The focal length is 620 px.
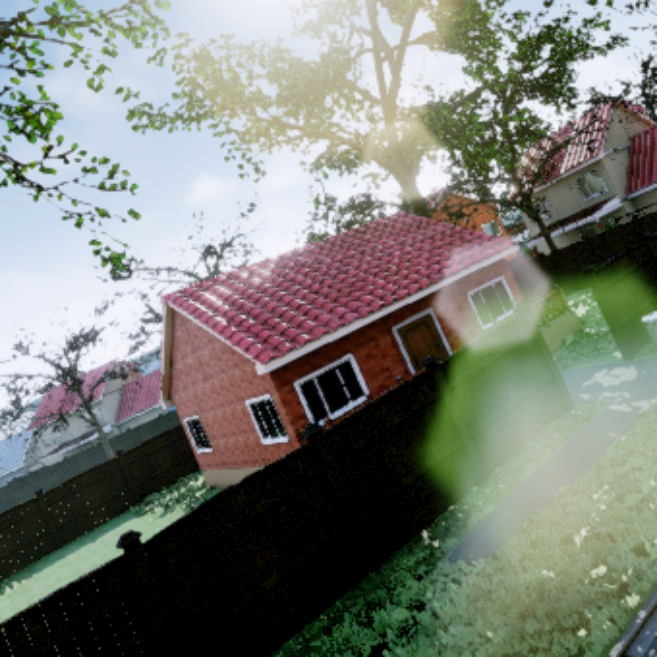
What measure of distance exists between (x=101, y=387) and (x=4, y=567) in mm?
43521

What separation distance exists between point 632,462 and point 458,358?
3947 millimetres

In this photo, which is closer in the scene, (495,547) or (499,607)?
(499,607)

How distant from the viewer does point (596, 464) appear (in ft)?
34.5

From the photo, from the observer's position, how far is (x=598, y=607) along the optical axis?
7.40 meters

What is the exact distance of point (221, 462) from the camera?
79.3 feet

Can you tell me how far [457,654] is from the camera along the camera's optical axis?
7.93m

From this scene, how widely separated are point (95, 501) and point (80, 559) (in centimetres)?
592

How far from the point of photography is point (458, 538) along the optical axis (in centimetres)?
1084

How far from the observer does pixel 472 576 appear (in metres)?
9.35

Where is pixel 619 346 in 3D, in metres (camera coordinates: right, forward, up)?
(7.46, 15.07, -0.50)

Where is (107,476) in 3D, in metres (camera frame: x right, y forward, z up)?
(-9.45, 31.68, -6.22)

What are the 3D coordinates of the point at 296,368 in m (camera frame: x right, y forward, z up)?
(-0.72, 18.11, -0.98)

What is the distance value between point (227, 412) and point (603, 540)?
14979 millimetres

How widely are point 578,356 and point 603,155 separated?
2281cm

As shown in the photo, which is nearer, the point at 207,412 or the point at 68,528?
the point at 207,412

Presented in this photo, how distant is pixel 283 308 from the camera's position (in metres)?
19.6

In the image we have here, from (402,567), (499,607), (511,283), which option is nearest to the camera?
(499,607)

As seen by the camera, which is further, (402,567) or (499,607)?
(402,567)

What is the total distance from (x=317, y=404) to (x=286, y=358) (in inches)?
70.0

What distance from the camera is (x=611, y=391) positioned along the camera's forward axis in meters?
13.6

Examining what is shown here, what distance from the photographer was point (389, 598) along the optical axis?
33.2 ft

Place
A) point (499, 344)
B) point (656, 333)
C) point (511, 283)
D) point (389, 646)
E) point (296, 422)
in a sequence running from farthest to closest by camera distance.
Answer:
point (511, 283)
point (296, 422)
point (656, 333)
point (499, 344)
point (389, 646)
